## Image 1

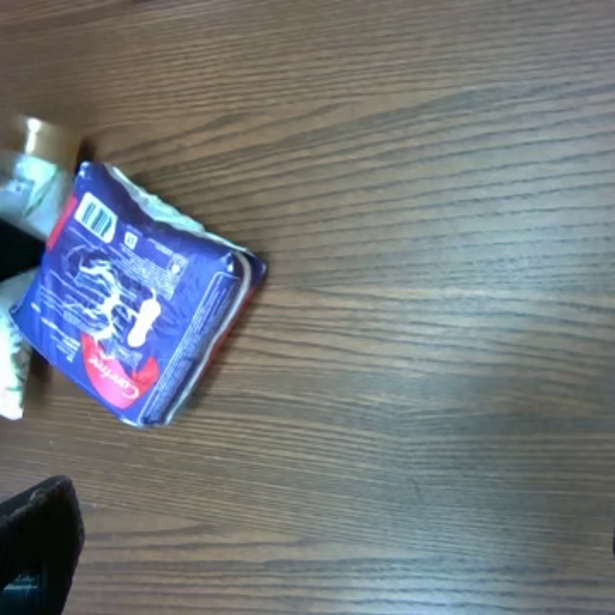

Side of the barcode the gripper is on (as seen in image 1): right
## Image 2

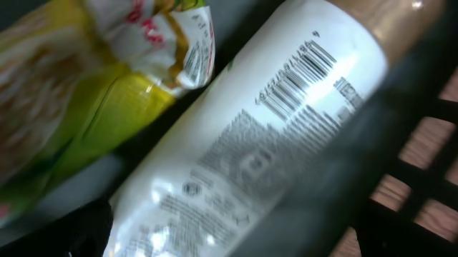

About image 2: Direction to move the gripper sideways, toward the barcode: right.
